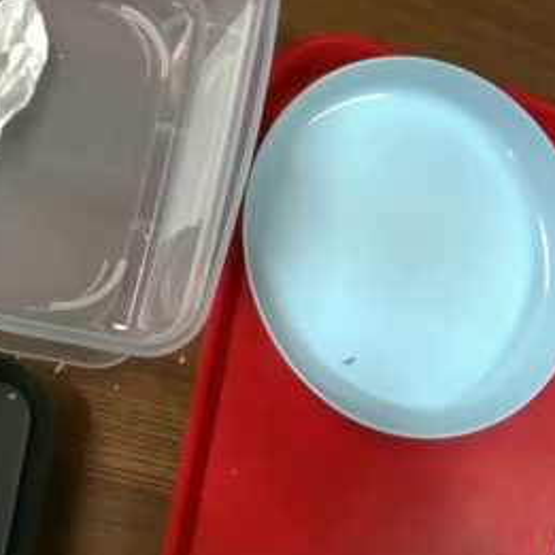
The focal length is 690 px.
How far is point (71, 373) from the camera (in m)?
0.304
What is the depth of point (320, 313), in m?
0.331
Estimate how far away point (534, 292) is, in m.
0.359
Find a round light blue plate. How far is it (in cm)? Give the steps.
Pixel: (415, 232)
Edge pixels: (330, 75), (501, 417)
Apparent size = √((501 - 330)² + (417 - 75)²) = 382 px
Physical size ≈ 18.5 cm
Distance = focal length × physical size / apparent size = 690 × 18.5 / 382 = 33.4 cm
